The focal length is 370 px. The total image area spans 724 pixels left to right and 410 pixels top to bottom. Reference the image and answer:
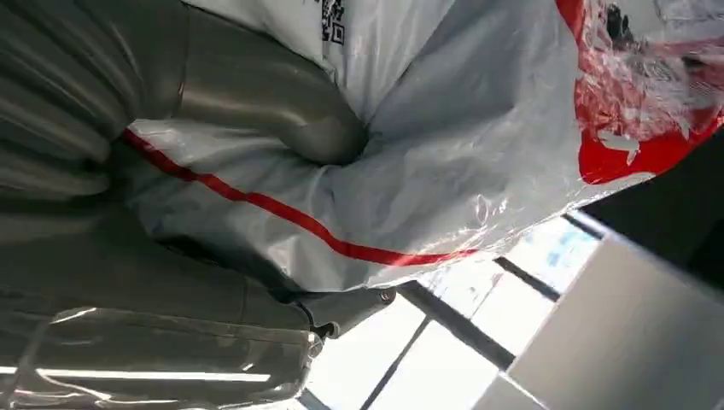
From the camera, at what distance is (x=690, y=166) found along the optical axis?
1.060 ft

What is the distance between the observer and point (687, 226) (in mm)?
323

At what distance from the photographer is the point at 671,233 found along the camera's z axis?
327mm
